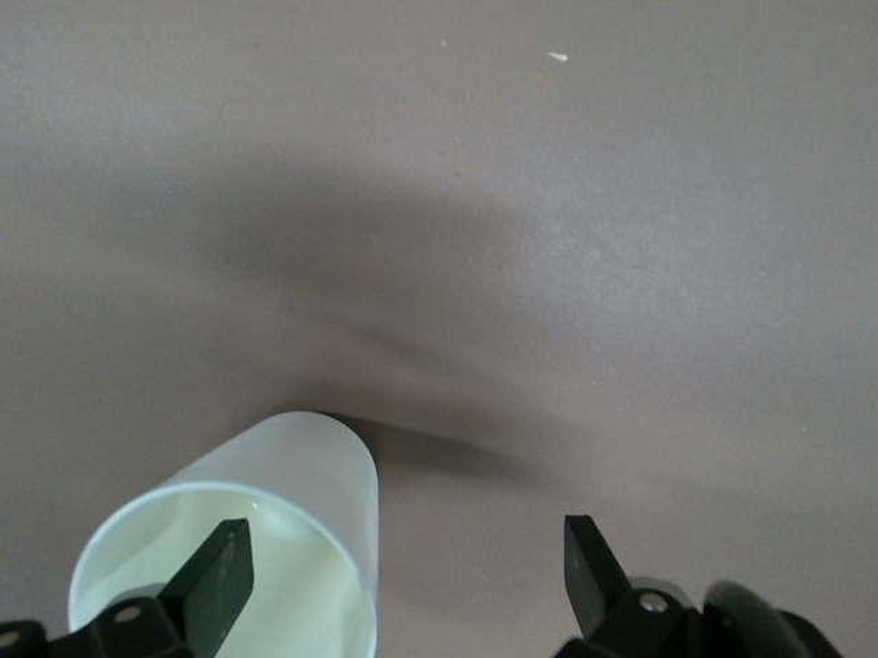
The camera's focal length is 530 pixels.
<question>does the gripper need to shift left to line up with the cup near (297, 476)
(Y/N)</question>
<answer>Y</answer>
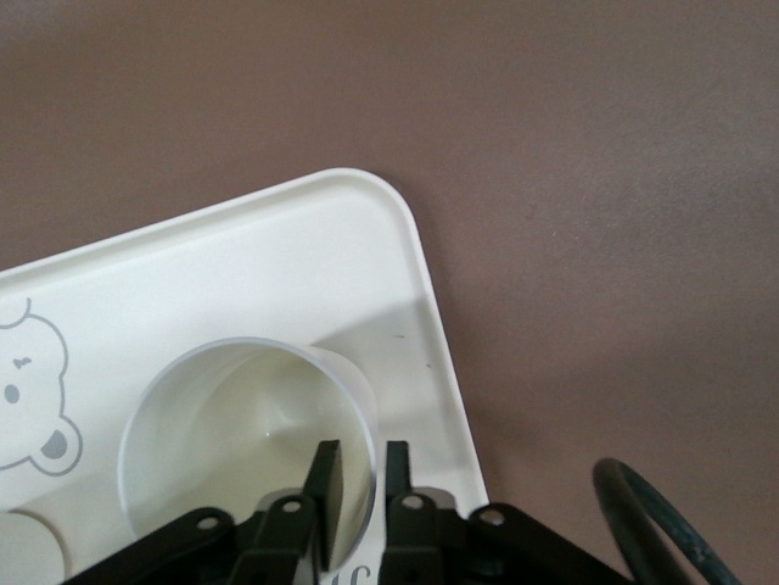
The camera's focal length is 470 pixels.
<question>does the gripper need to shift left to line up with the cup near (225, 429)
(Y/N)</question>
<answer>Y</answer>
